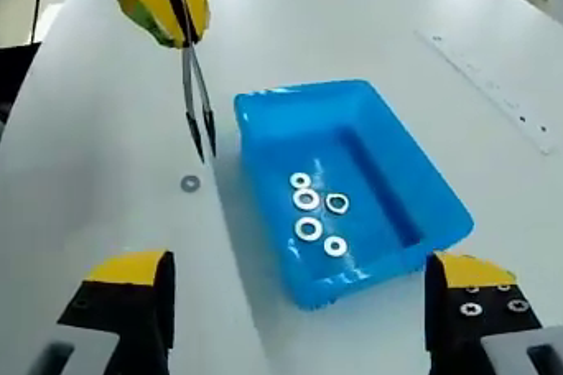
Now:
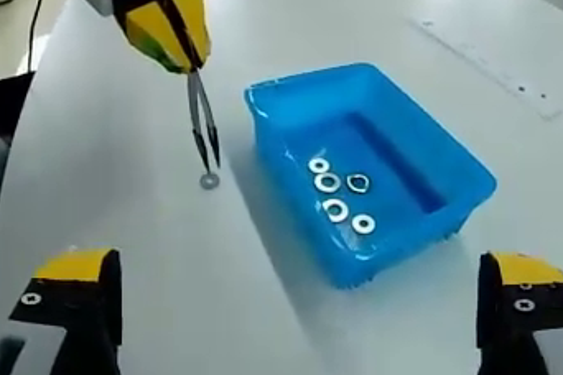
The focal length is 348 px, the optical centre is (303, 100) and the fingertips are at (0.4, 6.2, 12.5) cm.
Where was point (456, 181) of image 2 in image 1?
[435, 216]
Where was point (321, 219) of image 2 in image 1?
[293, 237]
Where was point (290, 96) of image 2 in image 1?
[280, 107]
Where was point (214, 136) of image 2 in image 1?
[210, 122]
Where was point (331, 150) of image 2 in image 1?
[315, 166]
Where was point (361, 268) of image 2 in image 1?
[325, 291]
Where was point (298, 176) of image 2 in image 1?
[277, 190]
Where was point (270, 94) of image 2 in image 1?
[260, 103]
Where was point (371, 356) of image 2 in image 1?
out of view
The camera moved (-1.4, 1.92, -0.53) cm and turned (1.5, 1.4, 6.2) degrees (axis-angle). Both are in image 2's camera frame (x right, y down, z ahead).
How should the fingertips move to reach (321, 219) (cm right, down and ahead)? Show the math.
Same point in image 1: (293, 237)
Lens distortion: too large to triangulate
Estimated depth ≈ 18.0 cm
Right of the camera ≈ 1.0 cm
Down from the camera ≈ 6.4 cm
Offset = (right, down, depth) - fingertips = (1.0, 6.4, 18.0) - (0.4, 6.2, 12.5) = (0.6, 0.2, 5.5) cm
Would the fingertips close on that exact spot? no
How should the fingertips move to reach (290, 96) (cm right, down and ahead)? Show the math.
Same point in image 1: (280, 107)
Lens distortion: small
With the camera's turn undone = (280, 107) rotated by (-1.5, -1.4, -6.2) degrees = (273, 119)
Disparity in y = 119 - 96 = 23 px
Pixels from centre = 119 - 100 = 19 px
Depth = (focal length × move down - pixels from centre × move ahead) / disparity = (348 × 1.92 - 19 × (-0.53)) / 23 = (668.16 - (-10.07)) / 23 = 678.23 / 23 = 29.5 cm
Right of the camera = (x - centre x) × depth / focal length = (290 - 303) × 29.5 / 348 = -1.1 cm
Down from the camera = (y - centre y) × depth / focal length = (96 - 100) × 29.5 / 348 = -0.3 cm
Offset = (right, down, depth) - fingertips = (-1.1, -0.3, 29.5) - (0.4, 6.2, 12.5) = (-1.5, -6.5, 17.0) cm
Would the fingertips close on that exact spot? no
